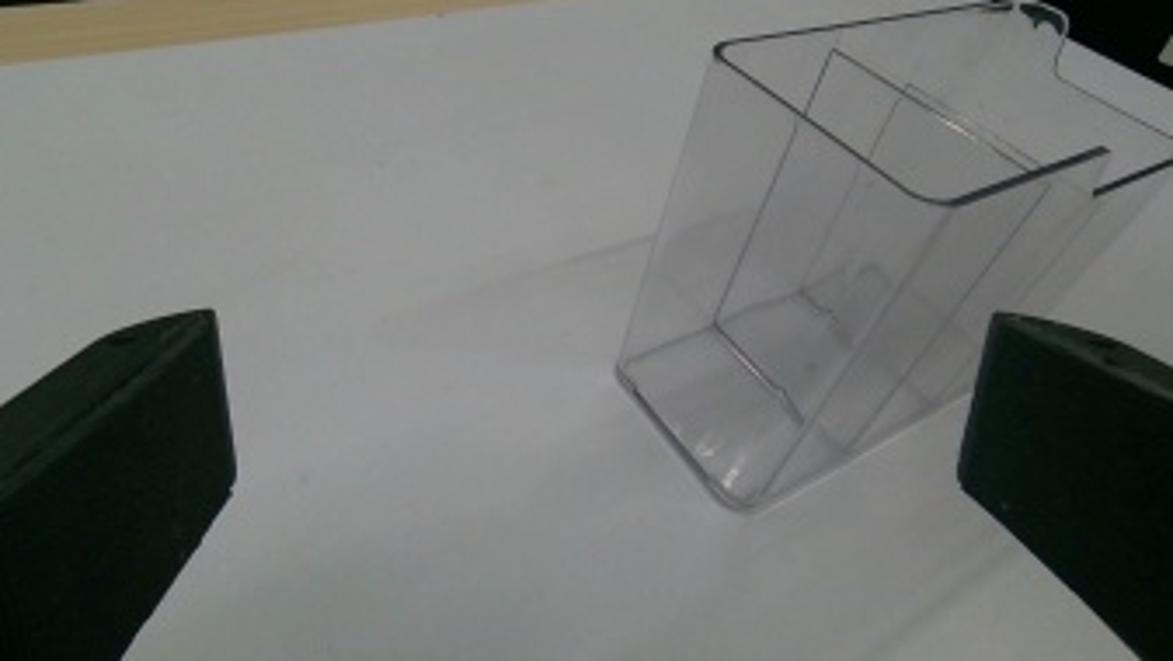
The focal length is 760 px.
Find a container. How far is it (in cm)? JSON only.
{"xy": [868, 311], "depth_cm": 14.8}
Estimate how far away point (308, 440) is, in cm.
19.7
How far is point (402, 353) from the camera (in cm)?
22.2
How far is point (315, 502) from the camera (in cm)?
18.5
